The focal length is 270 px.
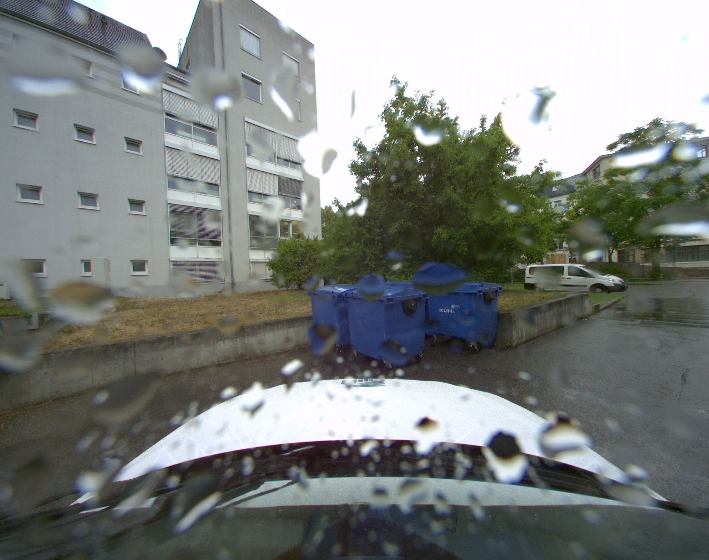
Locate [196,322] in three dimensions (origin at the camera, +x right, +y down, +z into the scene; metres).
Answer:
(-3.53, 0.95, 5.75)

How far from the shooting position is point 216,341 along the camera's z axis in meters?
4.76

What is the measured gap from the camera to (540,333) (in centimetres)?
608

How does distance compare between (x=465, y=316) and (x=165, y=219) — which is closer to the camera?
(x=465, y=316)

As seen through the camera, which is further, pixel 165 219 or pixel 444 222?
pixel 165 219

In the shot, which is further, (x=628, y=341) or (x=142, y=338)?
(x=628, y=341)

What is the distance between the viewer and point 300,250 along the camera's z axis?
14.4 meters

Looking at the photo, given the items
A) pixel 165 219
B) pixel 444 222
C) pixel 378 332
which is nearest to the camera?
pixel 378 332

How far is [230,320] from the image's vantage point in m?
5.97

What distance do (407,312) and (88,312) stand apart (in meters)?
9.54

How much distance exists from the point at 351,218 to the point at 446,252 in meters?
4.50

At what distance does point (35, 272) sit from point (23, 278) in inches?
17.4

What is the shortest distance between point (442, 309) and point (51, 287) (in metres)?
16.2

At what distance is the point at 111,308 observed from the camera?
8124 millimetres

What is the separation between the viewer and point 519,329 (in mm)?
5459

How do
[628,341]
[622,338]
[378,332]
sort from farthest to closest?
[622,338], [628,341], [378,332]

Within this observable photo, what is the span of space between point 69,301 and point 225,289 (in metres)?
6.19

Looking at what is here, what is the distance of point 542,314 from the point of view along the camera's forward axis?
20.4 ft

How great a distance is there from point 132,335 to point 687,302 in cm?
1819

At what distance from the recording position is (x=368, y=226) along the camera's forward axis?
9.95 m

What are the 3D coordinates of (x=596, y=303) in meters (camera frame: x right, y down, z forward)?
(9.73, 1.00, 10.88)

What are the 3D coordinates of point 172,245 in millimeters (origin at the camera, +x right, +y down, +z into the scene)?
(-10290, -1810, 14627)

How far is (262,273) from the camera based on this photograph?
18.0 m
